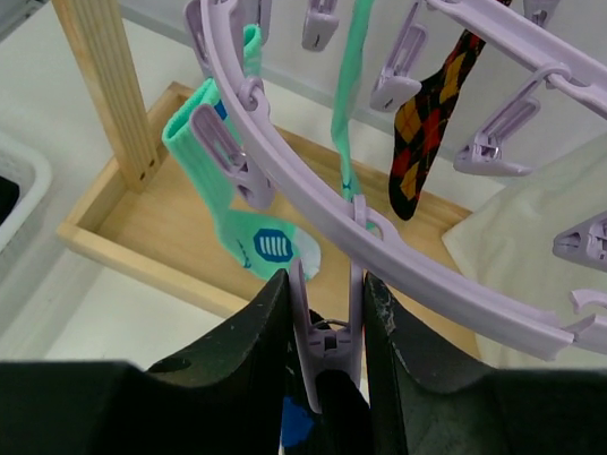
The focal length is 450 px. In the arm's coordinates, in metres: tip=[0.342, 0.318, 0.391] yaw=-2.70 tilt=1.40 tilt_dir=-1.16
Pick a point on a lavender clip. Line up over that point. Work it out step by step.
Lavender clip: pixel (327, 333)
Going straight down, the gripper lands at: (264, 409)
Offset right in the image ≈ 0.001 m
Offset up in the image ≈ -0.018 m (as if seen from straight overhead; perspective puts the point's pixel above the landing spot)
Image right, in the arm's axes = (cos(yaw), sin(yaw)) = (cos(-2.70), sin(-2.70)) = (-0.904, -0.427)
Image up, in the arm's axes = (-sin(yaw), cos(yaw)) = (0.427, -0.904)
Move = offset right × image right + offset up × image up = 0.001 × (-0.904, -0.427) + (-0.018) × (0.427, -0.904) = (-0.009, 0.016) m
Target = tip + move = (0.342, 0.318) + (-0.009, 0.016) = (0.333, 0.334) m
Distance to move = √((-0.009)² + 0.016²) = 0.018 m
Lined up before moving (within 0.02 m)? 0.018 < 0.02, so yes
